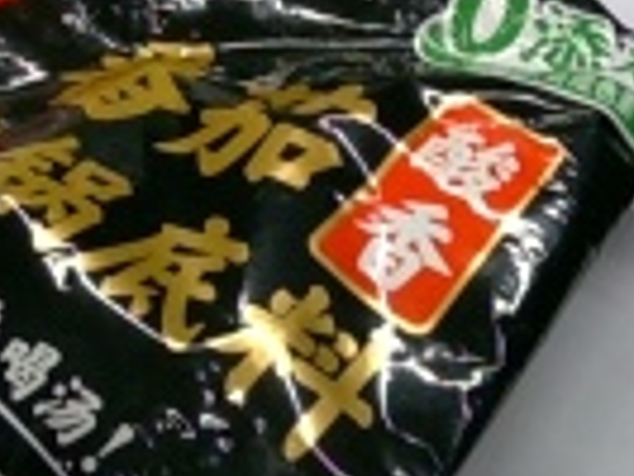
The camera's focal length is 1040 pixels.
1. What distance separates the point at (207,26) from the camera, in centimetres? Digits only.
15.5
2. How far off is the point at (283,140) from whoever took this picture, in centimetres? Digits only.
13.1
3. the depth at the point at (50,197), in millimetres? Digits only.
123
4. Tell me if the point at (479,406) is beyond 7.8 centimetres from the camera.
Yep
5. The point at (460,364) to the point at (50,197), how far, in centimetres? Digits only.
5.2
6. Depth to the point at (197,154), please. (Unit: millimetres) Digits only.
132
